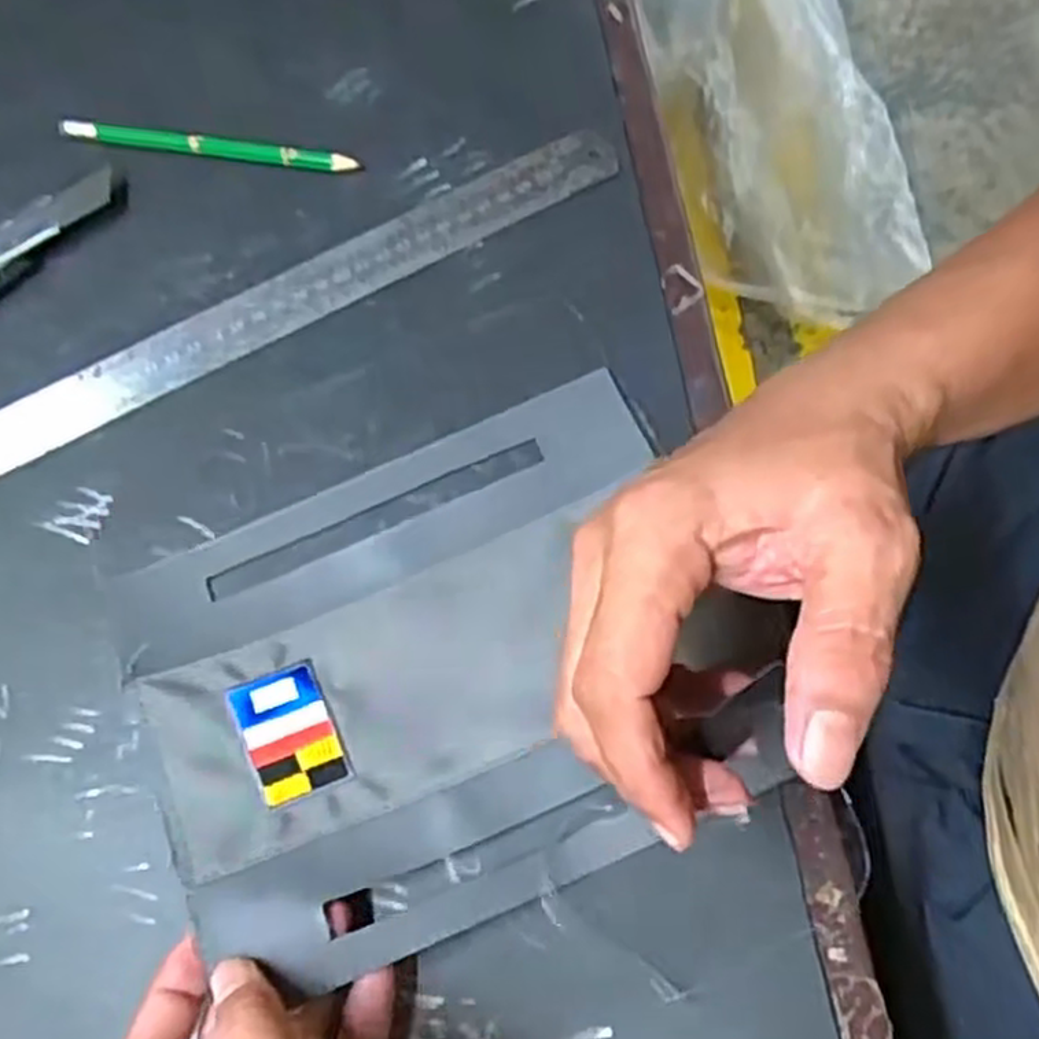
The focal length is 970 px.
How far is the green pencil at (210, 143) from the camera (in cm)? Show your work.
Opposite edges: (59, 127), (362, 166)
True size across the line of sight ≈ 13.8 cm
Size in pixels = √((362 − 59)² + (166 − 127)²) = 305 px
Depth = focal length × true size / size in pixels = 970 × 13.8 / 305 = 43.9 cm
